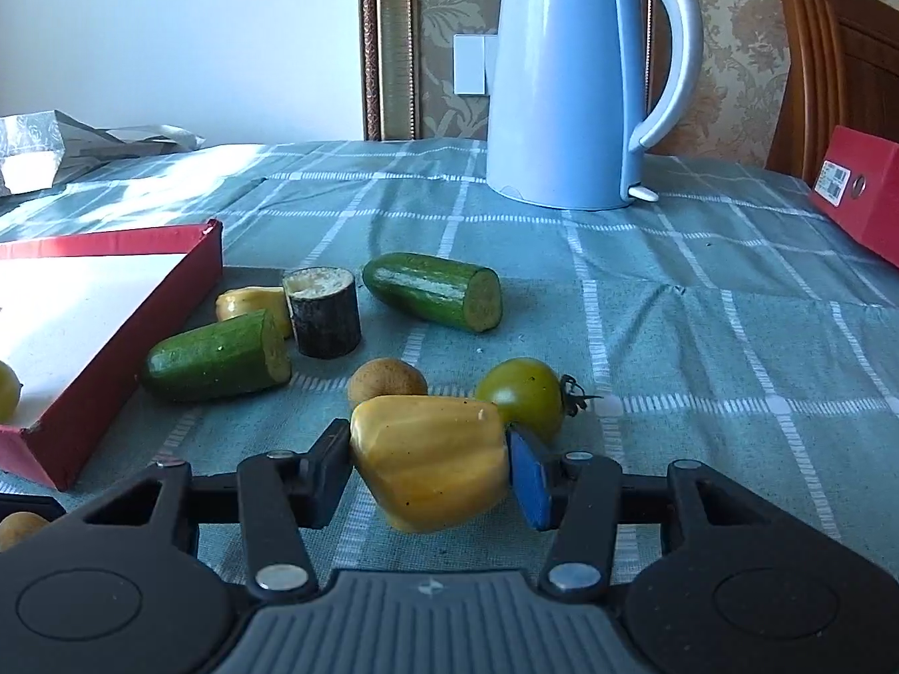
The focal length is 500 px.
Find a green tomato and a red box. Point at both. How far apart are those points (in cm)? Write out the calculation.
Green tomato: pixel (527, 392), depth ≈ 16.8 cm
Red box: pixel (91, 398), depth ≈ 17.5 cm
Difference across the image ≈ 17.8 cm
Depth difference = 17.5 - 16.8 = 0.7 cm
Straight-line distance = sqrt(difference across the image^2 + depth difference^2) = sqrt(17.8^2 + 0.7^2) = 17.8 cm
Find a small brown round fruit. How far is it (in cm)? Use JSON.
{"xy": [28, 521], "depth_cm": 11.4}
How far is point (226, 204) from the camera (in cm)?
44.0
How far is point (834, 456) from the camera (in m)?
0.160
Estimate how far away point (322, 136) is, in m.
0.730
